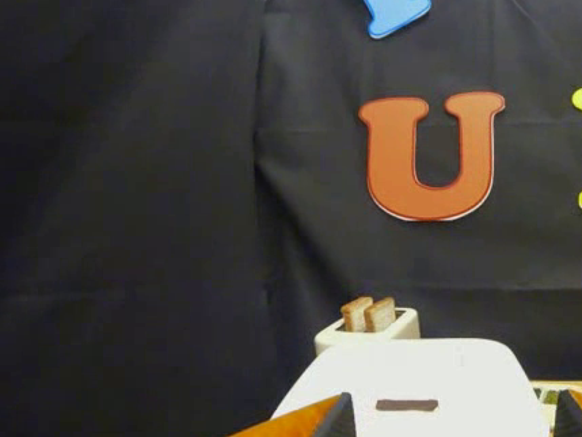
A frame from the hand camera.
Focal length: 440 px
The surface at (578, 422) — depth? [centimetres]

10.1 centimeters

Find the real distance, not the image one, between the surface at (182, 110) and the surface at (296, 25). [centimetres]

41.3 centimeters

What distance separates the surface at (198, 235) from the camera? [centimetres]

96.6 centimeters

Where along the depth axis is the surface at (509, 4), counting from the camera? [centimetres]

80.1 centimeters

